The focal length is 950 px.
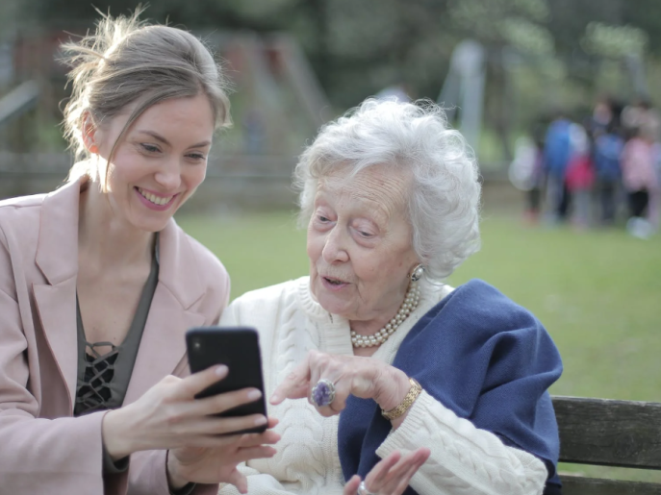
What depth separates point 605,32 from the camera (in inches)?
1598

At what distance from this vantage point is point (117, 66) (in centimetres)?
281

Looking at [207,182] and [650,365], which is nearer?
[650,365]

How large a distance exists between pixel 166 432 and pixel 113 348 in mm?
773

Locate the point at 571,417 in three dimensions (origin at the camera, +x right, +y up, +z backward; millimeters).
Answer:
(777, -551, -3067)

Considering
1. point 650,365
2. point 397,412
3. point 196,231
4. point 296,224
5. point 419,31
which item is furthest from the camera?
point 419,31

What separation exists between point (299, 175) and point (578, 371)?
15.7ft

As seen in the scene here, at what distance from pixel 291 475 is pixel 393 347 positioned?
19.3 inches

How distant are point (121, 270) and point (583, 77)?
137 ft

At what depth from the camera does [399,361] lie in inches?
109

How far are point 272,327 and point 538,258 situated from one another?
11147mm

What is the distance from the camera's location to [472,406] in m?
2.63

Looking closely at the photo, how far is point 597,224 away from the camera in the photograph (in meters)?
18.3

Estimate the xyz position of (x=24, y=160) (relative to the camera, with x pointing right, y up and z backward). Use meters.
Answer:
(-6.05, 1.73, -18.65)

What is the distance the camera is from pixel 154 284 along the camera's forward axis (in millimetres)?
3013

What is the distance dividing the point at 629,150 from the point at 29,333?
1610 centimetres

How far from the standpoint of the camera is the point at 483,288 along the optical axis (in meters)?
2.89

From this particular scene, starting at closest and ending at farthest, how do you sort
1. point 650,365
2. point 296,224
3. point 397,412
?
point 397,412 < point 296,224 < point 650,365

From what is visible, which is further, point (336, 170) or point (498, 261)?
point (498, 261)

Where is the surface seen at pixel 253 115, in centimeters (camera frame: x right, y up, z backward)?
(-174, 297, -2136)

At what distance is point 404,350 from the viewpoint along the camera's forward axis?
2790 millimetres

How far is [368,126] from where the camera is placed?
2.90m

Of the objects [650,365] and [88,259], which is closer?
[88,259]
